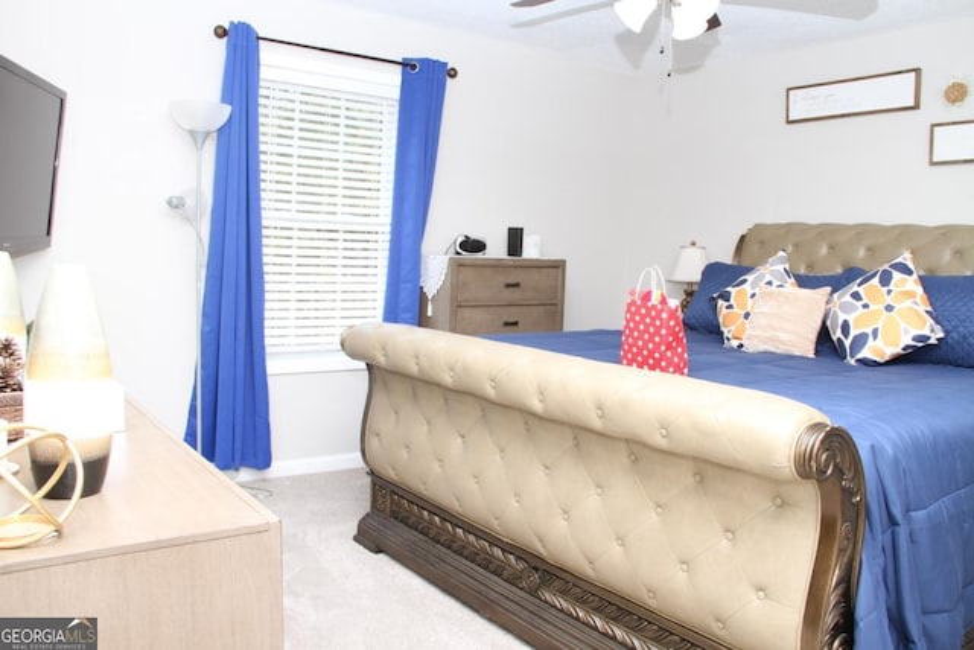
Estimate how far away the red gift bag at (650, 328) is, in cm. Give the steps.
Edges: (657, 267), (652, 371)
Real size ~ 32.0 cm
Apparent size = sqrt((657 - 652)**2 + (371 - 267)**2) = 104 px
Focal length ~ 800 px
Depth = focal length * real size / apparent size = 800 * 32.0 / 104 = 246.2 cm
